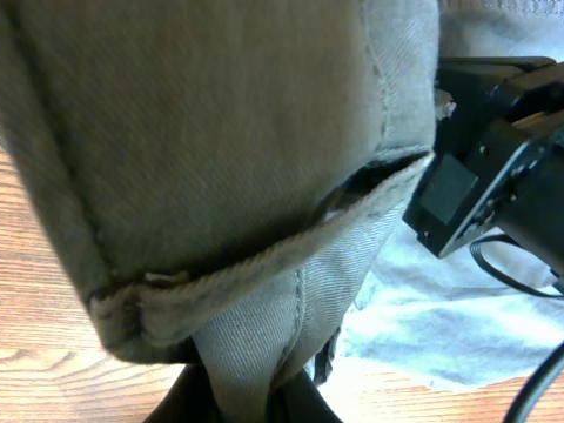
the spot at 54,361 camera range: 11.6 inches
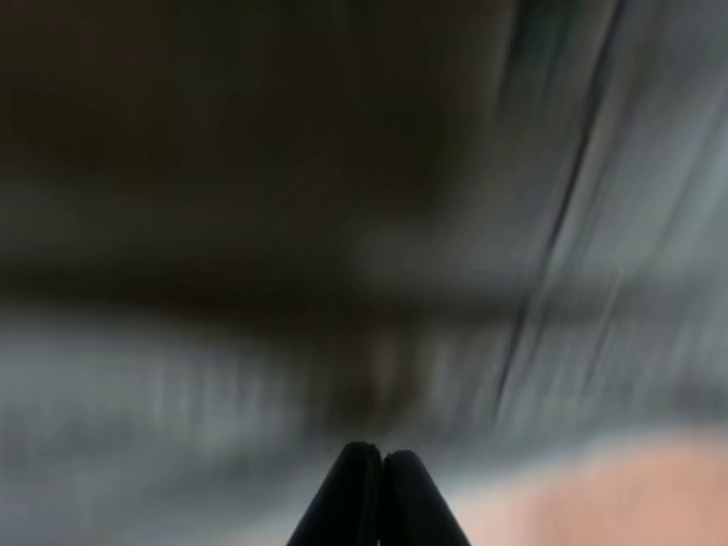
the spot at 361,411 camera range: 4.7 inches
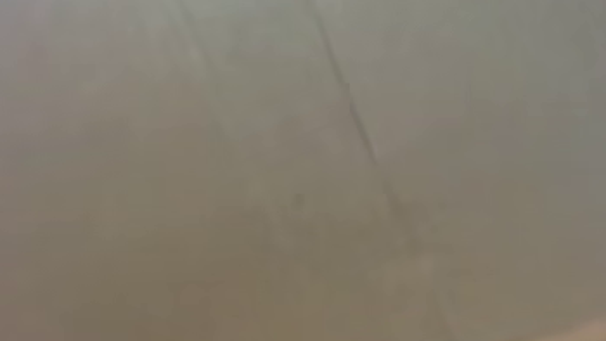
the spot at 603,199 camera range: 22.2 inches
